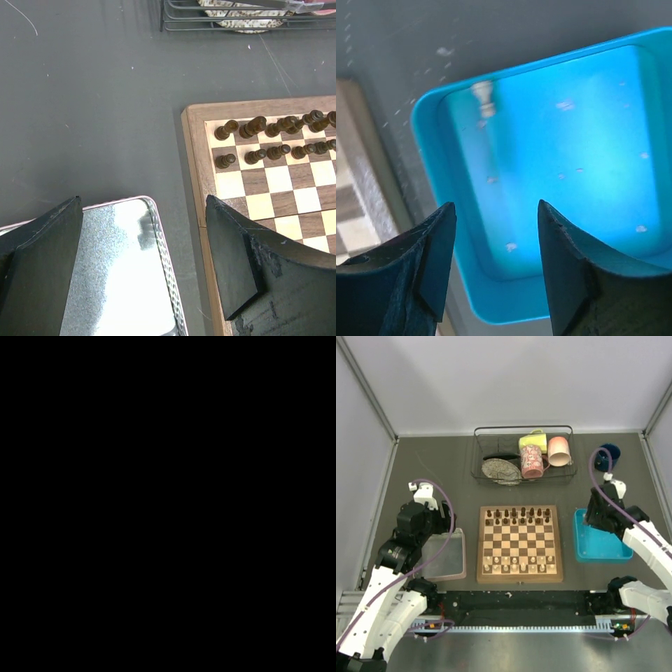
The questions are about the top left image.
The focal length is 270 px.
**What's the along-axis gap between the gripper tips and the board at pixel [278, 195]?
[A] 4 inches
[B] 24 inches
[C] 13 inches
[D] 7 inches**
[A]

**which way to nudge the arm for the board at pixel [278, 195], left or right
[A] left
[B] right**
[B]

